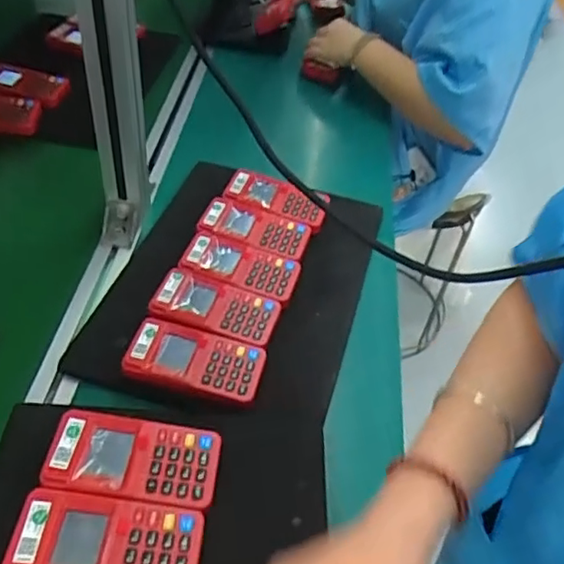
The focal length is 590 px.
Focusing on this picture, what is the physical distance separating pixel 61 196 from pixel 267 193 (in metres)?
0.322

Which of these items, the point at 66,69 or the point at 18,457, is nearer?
the point at 18,457

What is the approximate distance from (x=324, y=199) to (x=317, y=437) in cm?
29.3

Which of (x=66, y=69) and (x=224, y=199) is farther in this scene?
(x=66, y=69)

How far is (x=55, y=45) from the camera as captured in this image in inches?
37.09

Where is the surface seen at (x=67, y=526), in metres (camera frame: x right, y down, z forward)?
(-0.144, 0.164, 0.397)

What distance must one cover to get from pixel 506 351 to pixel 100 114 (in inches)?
21.42

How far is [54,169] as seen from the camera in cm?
80.4

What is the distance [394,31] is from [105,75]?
0.390 metres

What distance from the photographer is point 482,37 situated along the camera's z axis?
71.0 cm

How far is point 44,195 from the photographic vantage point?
82.9 centimetres

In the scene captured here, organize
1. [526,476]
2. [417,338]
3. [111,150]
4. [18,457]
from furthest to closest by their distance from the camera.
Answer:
1. [417,338]
2. [111,150]
3. [18,457]
4. [526,476]

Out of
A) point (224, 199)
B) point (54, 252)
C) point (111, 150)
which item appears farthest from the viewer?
point (54, 252)

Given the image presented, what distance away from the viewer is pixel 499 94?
0.755 meters

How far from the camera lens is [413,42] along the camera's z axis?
76.5 centimetres

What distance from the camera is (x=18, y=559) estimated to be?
1.236 feet

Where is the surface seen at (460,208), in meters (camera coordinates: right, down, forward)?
(0.341, -0.141, 1.129)

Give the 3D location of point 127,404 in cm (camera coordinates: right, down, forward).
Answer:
(-13.8, 10.9, 52.9)

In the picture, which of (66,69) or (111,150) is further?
(66,69)

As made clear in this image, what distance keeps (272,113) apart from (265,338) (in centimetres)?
55.8

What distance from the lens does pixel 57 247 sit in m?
0.889

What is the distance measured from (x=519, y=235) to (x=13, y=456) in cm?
211.9

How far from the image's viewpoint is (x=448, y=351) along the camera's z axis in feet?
4.921
